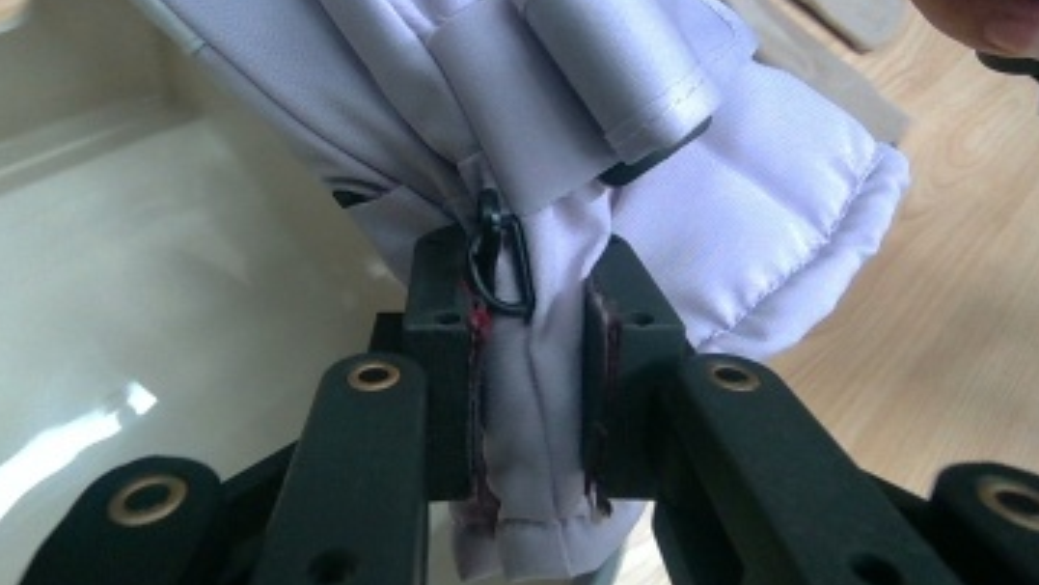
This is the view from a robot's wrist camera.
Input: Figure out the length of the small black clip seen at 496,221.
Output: about 18 mm
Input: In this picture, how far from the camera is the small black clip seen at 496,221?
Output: about 91 mm
